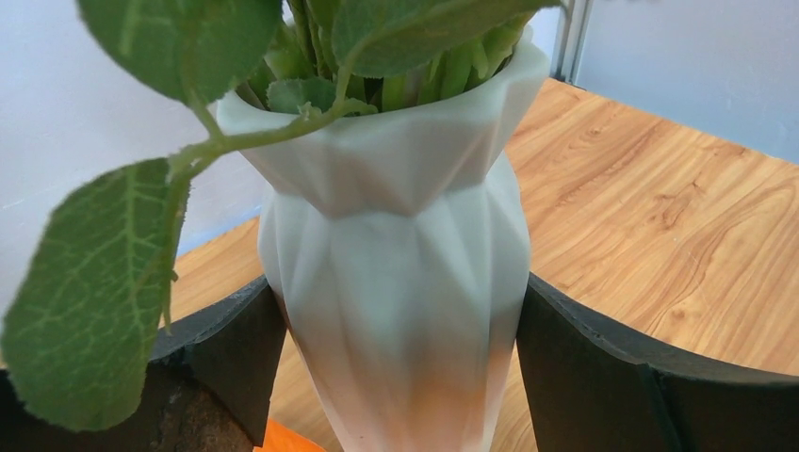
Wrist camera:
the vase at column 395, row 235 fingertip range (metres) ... 0.067
